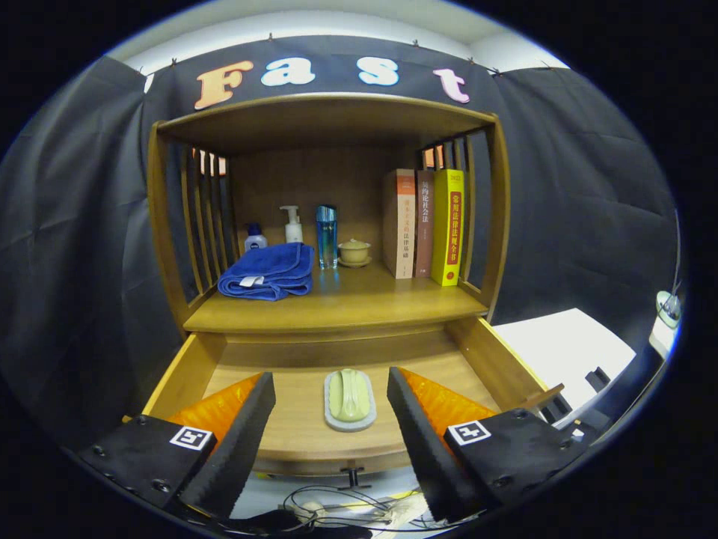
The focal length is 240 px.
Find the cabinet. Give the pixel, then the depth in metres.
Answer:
[319, 120], 0.358 metres

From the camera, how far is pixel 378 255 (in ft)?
2.364

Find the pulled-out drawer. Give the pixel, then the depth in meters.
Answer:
[499, 359], 0.335 meters

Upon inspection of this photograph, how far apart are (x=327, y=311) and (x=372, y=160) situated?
0.492 metres

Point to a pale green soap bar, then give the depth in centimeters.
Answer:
[348,394], 32.8 centimeters

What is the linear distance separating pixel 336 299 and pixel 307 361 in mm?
152

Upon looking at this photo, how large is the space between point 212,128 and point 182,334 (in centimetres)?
41.9

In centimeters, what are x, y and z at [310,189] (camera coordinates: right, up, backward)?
(-12.5, 25.3, -62.6)

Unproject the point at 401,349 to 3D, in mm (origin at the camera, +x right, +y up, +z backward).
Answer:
(92, -187, -479)

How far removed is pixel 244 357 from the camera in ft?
1.402

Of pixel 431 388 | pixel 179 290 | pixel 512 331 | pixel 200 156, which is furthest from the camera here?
pixel 512 331

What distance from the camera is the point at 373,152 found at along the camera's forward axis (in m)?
0.618

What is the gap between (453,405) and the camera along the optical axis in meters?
0.094

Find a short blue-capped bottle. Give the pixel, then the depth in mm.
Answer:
[254,238], 601 mm

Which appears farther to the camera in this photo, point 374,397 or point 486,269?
point 486,269

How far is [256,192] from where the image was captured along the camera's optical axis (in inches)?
23.65

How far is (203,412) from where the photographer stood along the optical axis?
7.6cm

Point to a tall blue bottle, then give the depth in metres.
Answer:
(327, 236), 0.623 metres

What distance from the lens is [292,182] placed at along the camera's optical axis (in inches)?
24.03

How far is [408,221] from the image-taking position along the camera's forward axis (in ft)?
1.723

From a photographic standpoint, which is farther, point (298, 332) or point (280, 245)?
point (280, 245)

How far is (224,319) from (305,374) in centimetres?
18.6

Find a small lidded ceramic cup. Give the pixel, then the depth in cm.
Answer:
(354, 252), 61.9 cm
